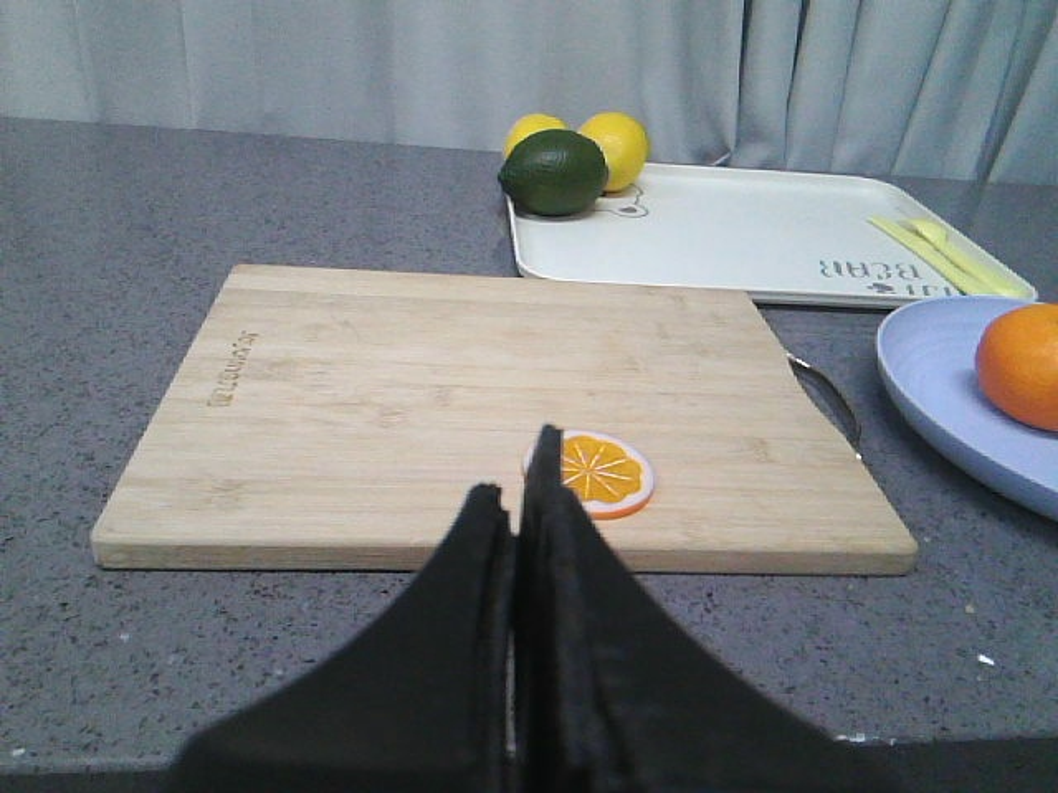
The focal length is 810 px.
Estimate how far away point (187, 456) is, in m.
0.35
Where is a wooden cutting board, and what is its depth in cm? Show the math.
Pixel: (496, 397)
Edges: (153, 417), (829, 422)
Apparent span = √((829 - 153)² + (422 - 417)²) = 676 px
True span ≈ 32.5 cm
Depth = focal length × true span / apparent span = 810 × 32.5 / 676 = 38.9 cm
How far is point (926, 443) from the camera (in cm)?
43.6
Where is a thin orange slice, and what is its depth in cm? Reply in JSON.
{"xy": [592, 471], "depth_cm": 35.6}
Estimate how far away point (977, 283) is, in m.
0.61
